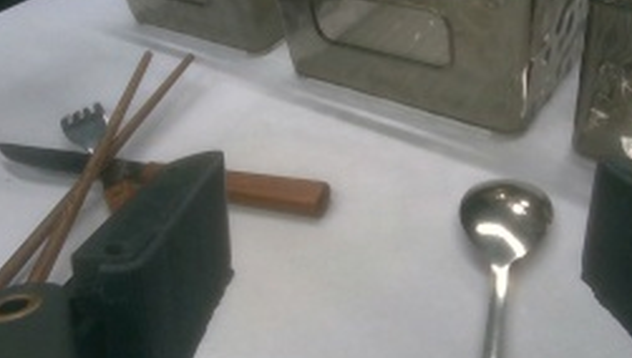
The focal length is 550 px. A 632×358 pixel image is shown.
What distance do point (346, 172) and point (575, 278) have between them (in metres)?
0.113

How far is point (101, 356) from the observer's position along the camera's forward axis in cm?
7.0

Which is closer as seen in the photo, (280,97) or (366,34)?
(280,97)

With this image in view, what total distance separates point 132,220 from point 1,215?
259 mm

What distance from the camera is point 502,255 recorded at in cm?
21.2

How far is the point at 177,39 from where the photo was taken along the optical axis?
409 millimetres

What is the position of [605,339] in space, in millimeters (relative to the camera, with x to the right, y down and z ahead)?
(97, 54, 179)

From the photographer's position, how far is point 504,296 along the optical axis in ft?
0.652

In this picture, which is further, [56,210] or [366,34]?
[366,34]

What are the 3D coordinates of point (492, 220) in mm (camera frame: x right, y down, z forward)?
(74, 17, 225)

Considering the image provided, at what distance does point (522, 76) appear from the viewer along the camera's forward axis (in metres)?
0.235

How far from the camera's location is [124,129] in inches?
12.43

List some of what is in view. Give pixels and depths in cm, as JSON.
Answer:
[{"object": "spoon", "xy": [504, 218], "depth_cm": 22.4}]

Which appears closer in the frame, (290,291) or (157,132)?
(290,291)

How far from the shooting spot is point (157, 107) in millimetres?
344

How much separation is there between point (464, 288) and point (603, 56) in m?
0.104

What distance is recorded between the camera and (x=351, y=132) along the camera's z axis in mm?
287
